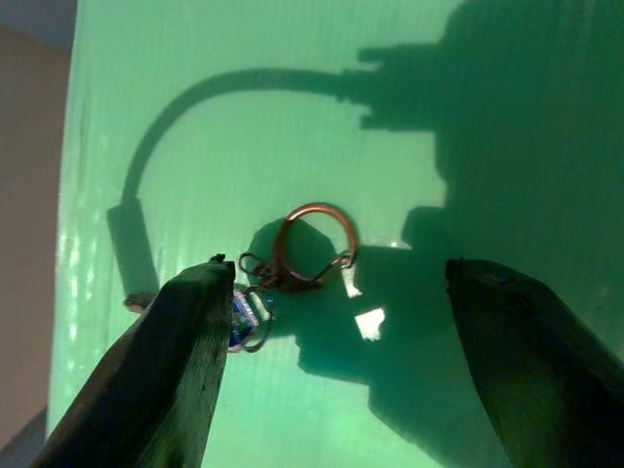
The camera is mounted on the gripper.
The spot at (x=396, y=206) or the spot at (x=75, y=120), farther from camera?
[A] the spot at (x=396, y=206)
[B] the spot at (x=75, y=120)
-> [B]
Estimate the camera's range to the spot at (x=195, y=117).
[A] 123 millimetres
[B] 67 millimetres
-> [A]
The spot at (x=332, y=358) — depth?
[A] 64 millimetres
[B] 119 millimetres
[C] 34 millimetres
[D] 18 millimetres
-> [B]
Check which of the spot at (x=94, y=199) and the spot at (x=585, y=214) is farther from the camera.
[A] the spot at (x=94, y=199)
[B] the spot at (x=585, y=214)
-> [A]
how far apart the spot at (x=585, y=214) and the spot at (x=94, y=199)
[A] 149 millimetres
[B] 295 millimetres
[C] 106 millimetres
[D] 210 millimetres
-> [A]
